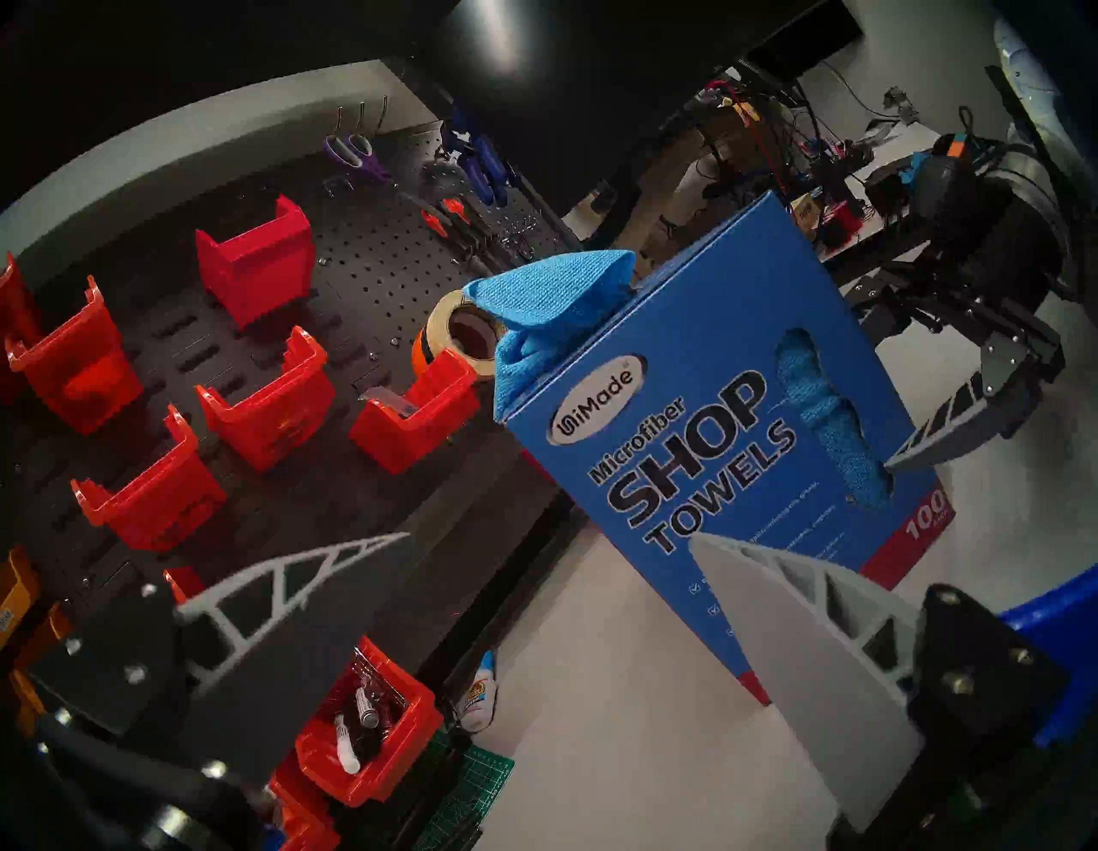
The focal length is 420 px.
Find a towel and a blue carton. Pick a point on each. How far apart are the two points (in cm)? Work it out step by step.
Towel: pixel (550, 303), depth ≈ 22.9 cm
Blue carton: pixel (672, 427), depth ≈ 21.2 cm
Gap across the image ≈ 9.3 cm
Depth gap = 22.9 - 21.2 = 1.7 cm
Straight-line distance = √(gap across the image² + depth gap²) = √(9.3² + 1.7²) = 9.5 cm
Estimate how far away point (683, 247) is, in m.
1.208
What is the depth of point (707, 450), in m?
0.215
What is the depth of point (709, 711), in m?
0.258
